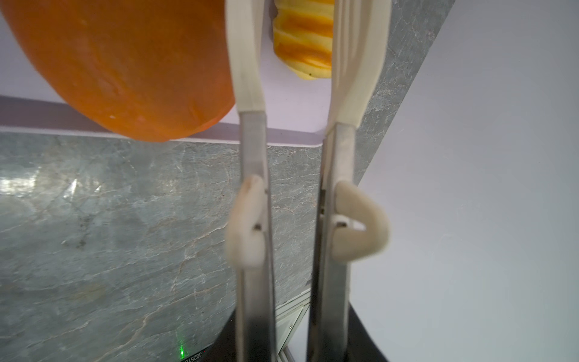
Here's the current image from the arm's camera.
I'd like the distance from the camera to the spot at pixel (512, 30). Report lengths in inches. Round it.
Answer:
It's 10 in away.
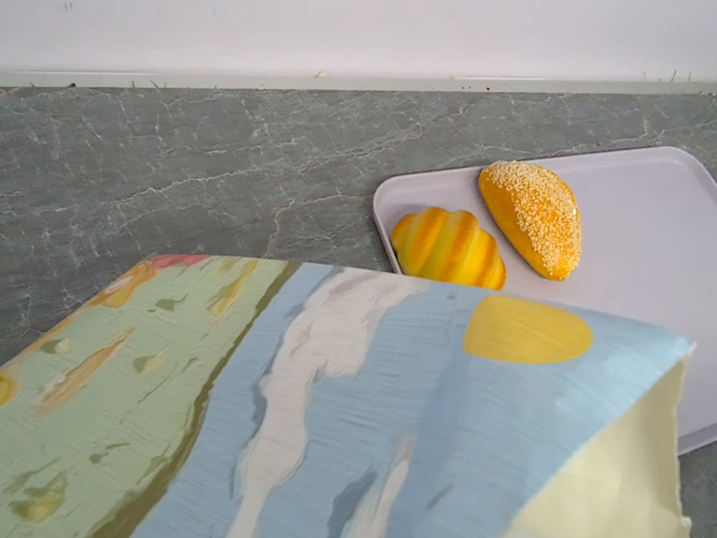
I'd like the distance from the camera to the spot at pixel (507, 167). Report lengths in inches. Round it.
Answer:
It's 18 in away.
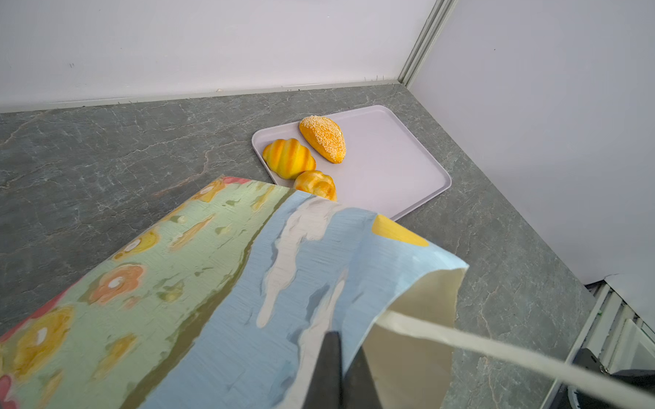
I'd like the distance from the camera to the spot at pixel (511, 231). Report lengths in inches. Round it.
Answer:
It's 21 in away.
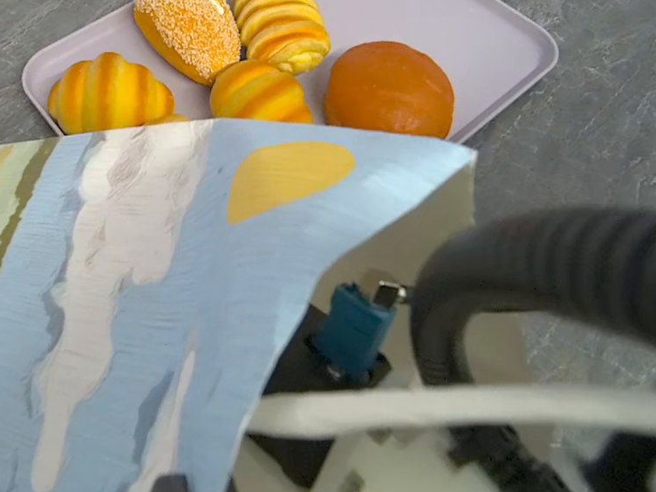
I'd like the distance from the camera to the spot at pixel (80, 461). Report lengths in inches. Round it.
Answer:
It's 4 in away.
